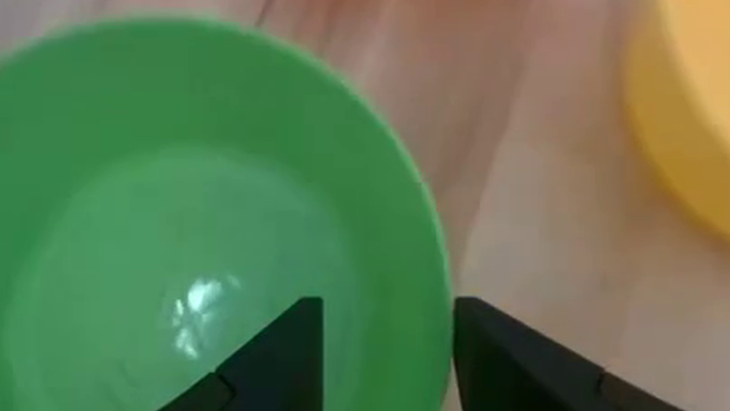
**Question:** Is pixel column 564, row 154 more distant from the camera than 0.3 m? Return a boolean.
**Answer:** False

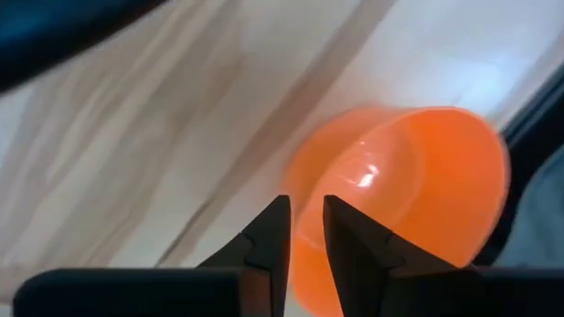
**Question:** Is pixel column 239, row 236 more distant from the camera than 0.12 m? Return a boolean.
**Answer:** False

